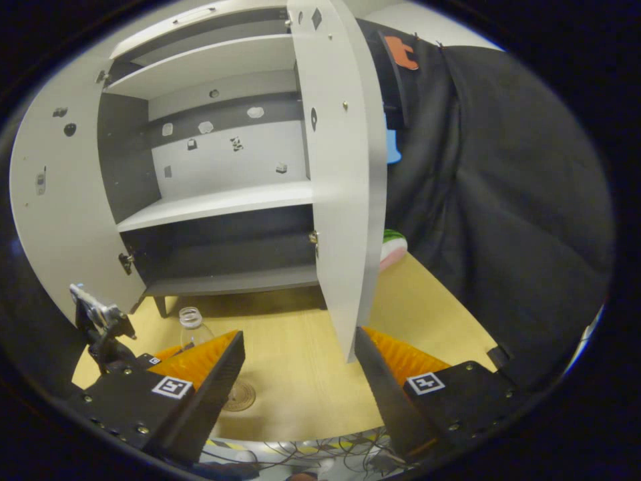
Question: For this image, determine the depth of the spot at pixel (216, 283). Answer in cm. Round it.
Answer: roughly 49 cm

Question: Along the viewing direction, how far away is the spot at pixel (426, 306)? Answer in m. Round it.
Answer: roughly 0.52 m

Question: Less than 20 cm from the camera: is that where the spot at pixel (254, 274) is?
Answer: no

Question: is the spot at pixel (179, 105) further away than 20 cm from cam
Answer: yes

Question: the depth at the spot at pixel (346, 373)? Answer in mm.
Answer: roughly 375 mm

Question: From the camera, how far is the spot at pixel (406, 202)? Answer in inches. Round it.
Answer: roughly 33 in

